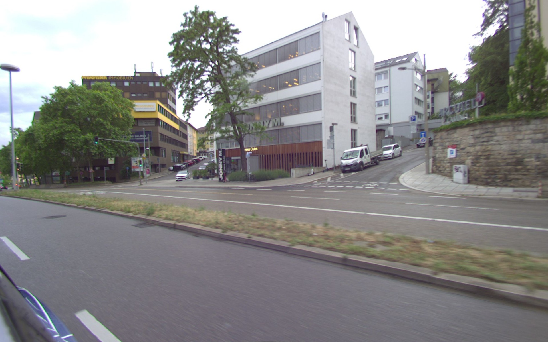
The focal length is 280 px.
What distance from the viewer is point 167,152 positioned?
249 feet

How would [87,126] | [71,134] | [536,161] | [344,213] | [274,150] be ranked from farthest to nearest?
1. [87,126]
2. [71,134]
3. [274,150]
4. [536,161]
5. [344,213]

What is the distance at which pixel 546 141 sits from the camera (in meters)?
14.5

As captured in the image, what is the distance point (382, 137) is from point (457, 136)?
2776 centimetres

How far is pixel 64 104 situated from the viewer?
155 ft

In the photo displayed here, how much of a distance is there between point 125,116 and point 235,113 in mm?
35203

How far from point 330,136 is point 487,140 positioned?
674 inches

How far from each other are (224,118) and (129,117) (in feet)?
117

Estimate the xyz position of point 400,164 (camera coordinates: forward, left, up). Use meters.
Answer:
(27.92, -12.84, 0.55)

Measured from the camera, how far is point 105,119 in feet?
168

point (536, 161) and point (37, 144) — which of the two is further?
point (37, 144)

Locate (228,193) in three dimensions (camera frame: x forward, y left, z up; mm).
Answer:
(20249, 2963, -1589)

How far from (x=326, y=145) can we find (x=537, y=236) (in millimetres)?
26112

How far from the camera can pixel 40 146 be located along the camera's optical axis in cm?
4822

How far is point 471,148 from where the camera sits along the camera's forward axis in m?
17.2

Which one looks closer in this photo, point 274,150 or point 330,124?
point 330,124

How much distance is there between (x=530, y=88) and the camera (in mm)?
18532

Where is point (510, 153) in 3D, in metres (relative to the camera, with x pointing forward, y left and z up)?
(15.37, -13.00, 0.85)

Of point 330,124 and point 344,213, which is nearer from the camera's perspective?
point 344,213

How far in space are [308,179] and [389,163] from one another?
378 inches

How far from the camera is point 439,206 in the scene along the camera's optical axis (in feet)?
34.2

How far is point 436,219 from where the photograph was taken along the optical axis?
25.6 ft

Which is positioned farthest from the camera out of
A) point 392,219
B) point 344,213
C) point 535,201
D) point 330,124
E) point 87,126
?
point 87,126
